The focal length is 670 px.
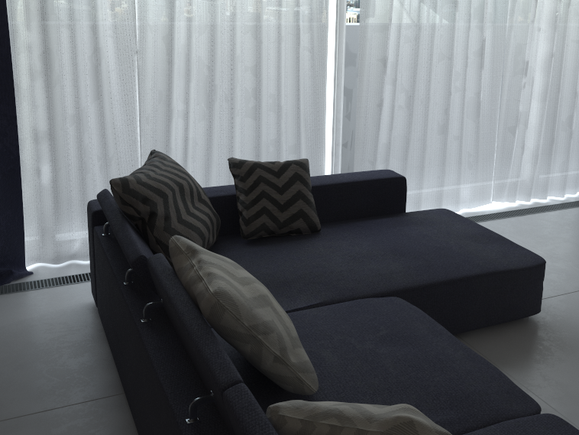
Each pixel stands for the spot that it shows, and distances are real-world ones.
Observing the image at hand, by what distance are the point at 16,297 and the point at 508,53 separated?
3.29 metres

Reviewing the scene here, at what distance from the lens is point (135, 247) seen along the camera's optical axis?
2337 millimetres

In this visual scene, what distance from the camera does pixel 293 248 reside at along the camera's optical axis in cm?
305

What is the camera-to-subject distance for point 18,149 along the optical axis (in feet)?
11.1

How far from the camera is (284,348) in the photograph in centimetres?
194

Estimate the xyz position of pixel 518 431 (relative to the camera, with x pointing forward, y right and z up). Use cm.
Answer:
(189, 63, -58)

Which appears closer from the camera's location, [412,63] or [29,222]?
[29,222]

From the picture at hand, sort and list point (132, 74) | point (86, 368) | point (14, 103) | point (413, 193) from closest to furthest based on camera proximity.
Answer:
1. point (86, 368)
2. point (14, 103)
3. point (132, 74)
4. point (413, 193)

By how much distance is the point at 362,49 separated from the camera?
3.93 m

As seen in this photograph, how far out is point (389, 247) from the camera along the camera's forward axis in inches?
121

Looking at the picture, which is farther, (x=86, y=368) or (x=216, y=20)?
(x=216, y=20)

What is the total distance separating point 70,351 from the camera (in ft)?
9.45

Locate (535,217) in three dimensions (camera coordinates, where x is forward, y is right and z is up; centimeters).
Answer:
(453, 167, 0)

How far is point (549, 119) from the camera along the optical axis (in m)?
4.70

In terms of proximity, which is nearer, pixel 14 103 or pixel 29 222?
pixel 14 103

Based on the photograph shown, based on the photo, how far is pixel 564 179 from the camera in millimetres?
4883

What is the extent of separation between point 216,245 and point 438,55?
203 cm

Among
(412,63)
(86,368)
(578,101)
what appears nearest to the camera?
(86,368)

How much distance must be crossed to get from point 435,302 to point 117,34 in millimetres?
2055

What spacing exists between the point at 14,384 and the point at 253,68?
1997 millimetres

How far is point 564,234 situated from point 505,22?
143 cm

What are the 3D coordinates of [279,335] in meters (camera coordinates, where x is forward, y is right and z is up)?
(1.92, -0.03, -0.33)

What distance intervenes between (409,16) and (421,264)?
181cm
